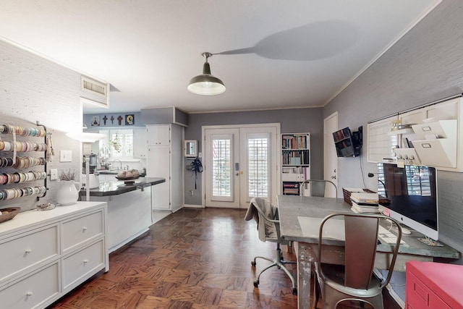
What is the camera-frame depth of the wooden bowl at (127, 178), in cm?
300.4
